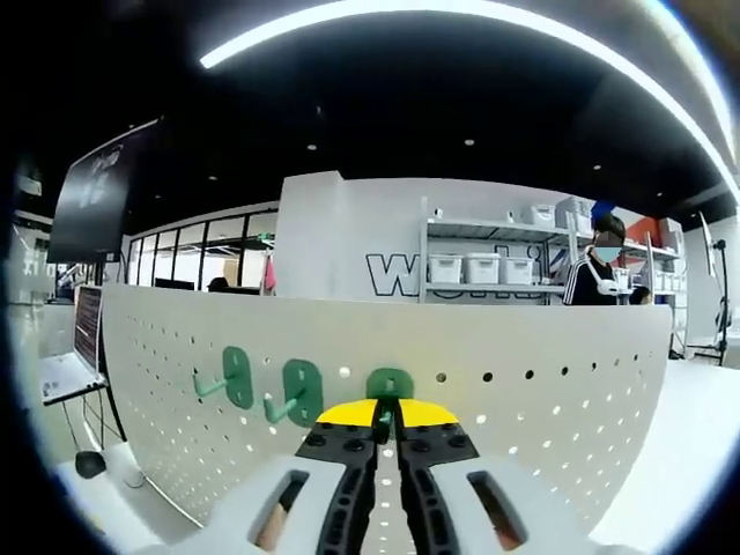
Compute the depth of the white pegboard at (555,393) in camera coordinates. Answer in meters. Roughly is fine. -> I'd say 0.11 m.
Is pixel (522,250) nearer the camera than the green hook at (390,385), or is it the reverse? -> The green hook at (390,385), I think.
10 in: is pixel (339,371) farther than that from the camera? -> no
